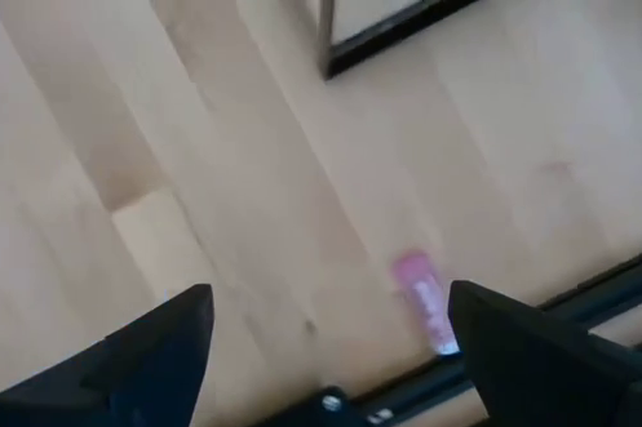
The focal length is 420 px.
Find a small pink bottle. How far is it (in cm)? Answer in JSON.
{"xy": [415, 271], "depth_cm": 28.0}
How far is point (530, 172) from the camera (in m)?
0.270
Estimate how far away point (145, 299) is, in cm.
29.0
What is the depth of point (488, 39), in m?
0.263
